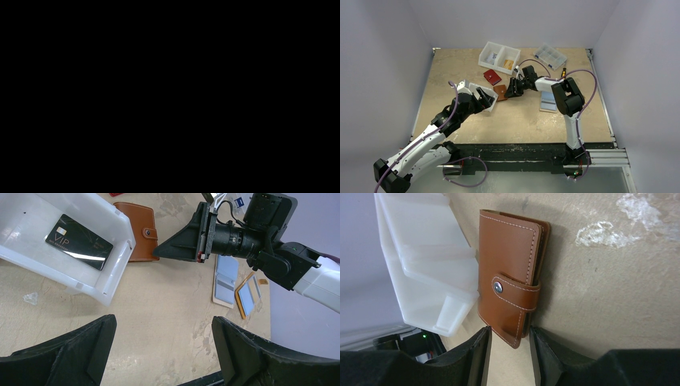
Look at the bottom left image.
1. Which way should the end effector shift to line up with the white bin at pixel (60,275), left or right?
left
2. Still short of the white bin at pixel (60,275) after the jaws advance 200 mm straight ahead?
no
